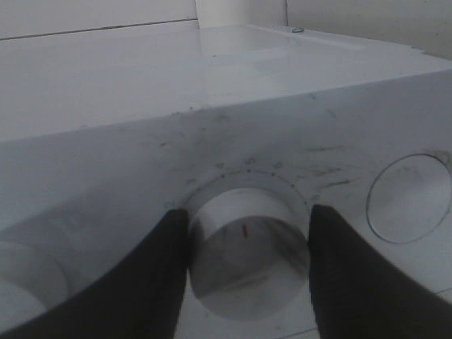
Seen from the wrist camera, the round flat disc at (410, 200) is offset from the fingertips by 6.0cm to the right.
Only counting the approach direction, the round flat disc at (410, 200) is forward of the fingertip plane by 2.5cm.
